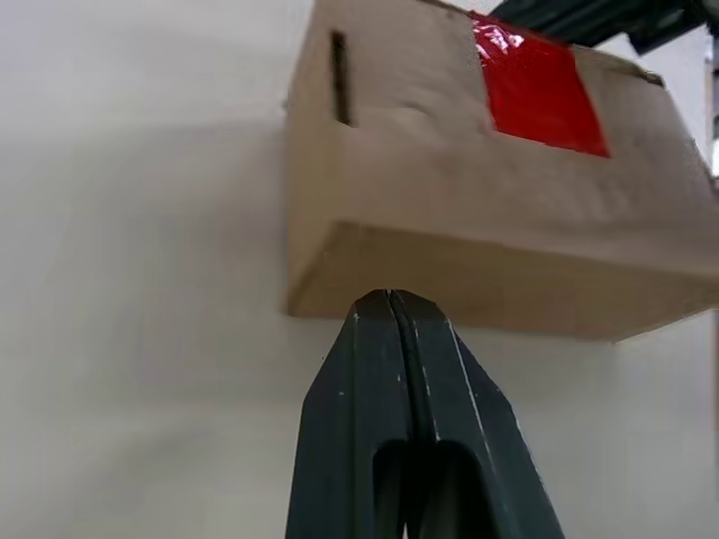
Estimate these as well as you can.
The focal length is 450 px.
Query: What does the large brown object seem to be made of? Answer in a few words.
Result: Brown cardboard
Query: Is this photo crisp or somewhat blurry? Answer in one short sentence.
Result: The photo is somewhat blurry, with soft edges and little fine detail.
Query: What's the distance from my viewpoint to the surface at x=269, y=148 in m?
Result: ~0.158 meters.
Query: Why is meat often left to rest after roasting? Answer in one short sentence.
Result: Resting helps the meat hold on to its juices when it is sliced.
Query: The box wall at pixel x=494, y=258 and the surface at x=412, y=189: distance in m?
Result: ~0.028 meters.
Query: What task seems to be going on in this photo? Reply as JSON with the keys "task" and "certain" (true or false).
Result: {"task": "handling a box with robotic grippers", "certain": false}
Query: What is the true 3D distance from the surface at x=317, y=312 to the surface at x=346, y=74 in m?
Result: ~0.069 meters.
